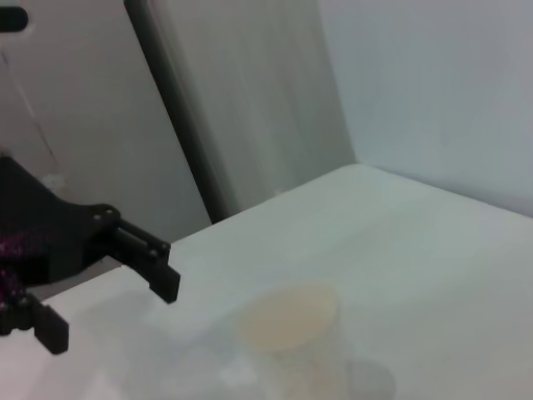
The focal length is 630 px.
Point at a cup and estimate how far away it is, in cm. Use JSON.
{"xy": [290, 333], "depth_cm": 43.2}
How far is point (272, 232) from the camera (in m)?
0.750
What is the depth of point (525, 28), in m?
0.538
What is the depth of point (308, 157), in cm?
151.6
